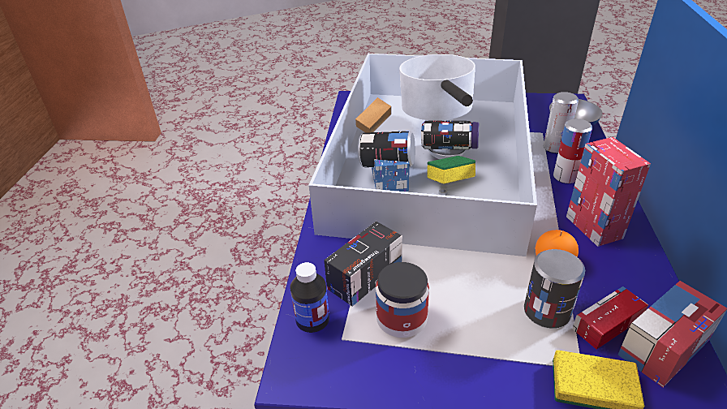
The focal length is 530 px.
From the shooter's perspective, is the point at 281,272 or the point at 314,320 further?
the point at 281,272

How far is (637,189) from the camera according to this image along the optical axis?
0.93 metres

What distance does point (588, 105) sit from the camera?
1.34 m

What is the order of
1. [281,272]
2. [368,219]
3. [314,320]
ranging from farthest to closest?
[281,272], [368,219], [314,320]

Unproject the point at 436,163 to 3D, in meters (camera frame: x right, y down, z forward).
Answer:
(0.153, -0.086, 1.125)

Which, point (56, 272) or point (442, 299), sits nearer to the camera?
point (442, 299)

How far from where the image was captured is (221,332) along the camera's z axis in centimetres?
167.2

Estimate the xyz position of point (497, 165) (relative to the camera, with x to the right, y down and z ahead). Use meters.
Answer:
(0.303, -0.089, 1.206)

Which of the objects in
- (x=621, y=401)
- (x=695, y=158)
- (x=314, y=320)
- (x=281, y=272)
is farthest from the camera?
(x=281, y=272)

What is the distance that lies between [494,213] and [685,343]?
33.9 cm

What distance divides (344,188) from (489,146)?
1.531ft

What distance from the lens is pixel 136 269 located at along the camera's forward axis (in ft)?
6.25

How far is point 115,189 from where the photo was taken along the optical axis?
2.29 m

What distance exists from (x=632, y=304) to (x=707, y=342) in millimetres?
122

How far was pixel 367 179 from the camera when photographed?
117.7 cm

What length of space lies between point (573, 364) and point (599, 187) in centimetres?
34.0

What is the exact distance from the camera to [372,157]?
43.64 inches

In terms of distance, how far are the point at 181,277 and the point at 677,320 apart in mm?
1549

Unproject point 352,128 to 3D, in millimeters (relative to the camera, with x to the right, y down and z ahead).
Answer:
(-26, -183, 1291)

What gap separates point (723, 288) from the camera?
1005 millimetres

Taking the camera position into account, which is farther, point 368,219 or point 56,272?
point 56,272

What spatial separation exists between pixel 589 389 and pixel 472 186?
51.1cm

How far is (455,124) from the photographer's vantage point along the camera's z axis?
1167mm
